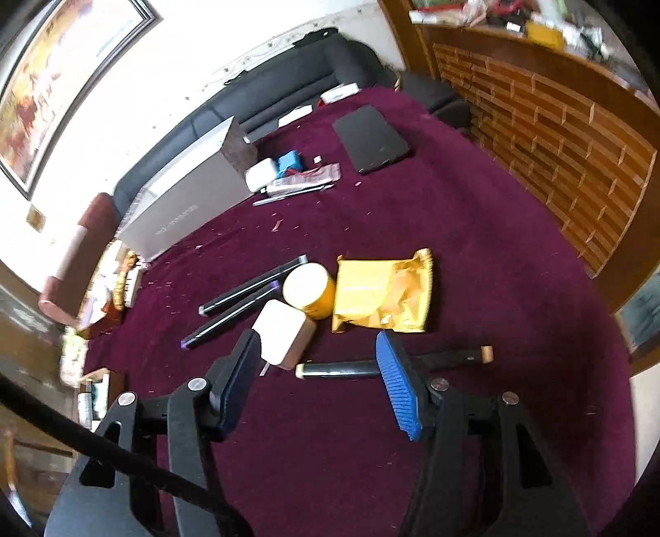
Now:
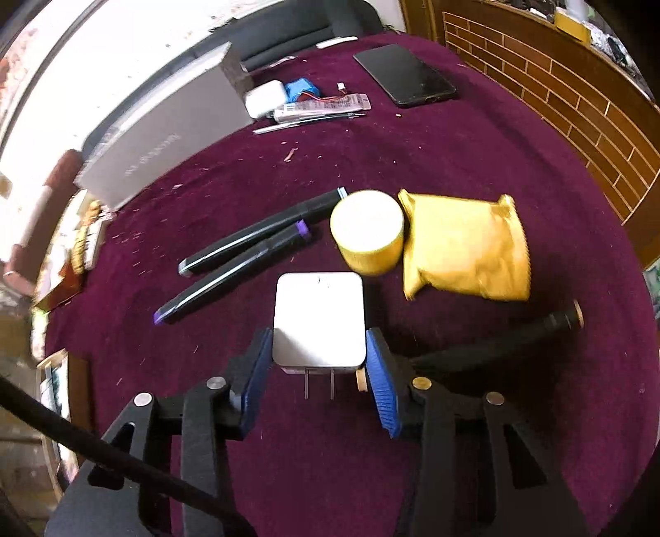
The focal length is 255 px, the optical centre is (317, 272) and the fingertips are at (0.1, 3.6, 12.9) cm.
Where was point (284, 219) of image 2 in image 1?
[266, 278]
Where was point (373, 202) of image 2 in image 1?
[308, 271]
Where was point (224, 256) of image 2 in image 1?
[228, 303]
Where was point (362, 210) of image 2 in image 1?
[302, 277]
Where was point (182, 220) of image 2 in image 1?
[202, 275]
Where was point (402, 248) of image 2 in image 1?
[332, 299]
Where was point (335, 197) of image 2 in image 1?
[298, 262]
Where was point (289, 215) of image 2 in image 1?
[269, 275]
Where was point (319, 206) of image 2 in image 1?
[288, 269]
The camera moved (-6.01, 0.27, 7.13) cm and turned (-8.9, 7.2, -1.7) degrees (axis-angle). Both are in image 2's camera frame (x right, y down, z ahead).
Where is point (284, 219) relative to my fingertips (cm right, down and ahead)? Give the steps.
Match in image 1: (266, 278)
Lens distortion: small
Corrected for the turn = (266, 278) rotated by (8.9, -7.2, 1.7) degrees = (231, 236)
Shift in x = 231 - 284 = -53 px
Pixels from centre = 231 - 317 = -86 px
Depth = (focal length * move right - pixels from centre * move ahead) / shift = (255 * (-6.01) - (-86) * 7.13) / (-53) = (-1532.55 - (-613.18)) / (-53) = -919.37 / (-53) = 17.3 cm
Right of the camera = (x - centre x) * depth / focal length = (284 - 317) * 17.3 / 255 = -2.2 cm
Down from the camera = (y - centre y) * depth / focal length = (219 - 272) * 17.3 / 255 = -3.6 cm
From the fingertips = (right, down, depth) - fingertips = (-2.2, -3.6, 17.3) - (0.1, 3.6, 12.9) = (-2.3, -7.2, 4.4) cm
If I closed now, would that point be between the fingertips? no
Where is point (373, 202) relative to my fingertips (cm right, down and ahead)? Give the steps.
Match in image 1: (308, 271)
Lens distortion: small
Corrected for the turn = (308, 271) rotated by (8.9, -7.2, 1.7) degrees = (276, 230)
Shift in x = 276 - 373 = -97 px
Pixels from centre = 276 - 317 = -41 px
Depth = (focal length * move right - pixels from centre * move ahead) / shift = (255 * (-6.01) - (-41) * 7.13) / (-97) = (-1532.55 - (-292.33)) / (-97) = -1240.22 / (-97) = 12.8 cm
Right of the camera: about 2.9 cm
Down from the camera: about -3.7 cm
From the fingertips = (right, down, depth) - fingertips = (2.9, -3.7, 12.8) - (0.1, 3.6, 12.9) = (2.8, -7.3, -0.1) cm
If I closed now, would that point be between the fingertips? no
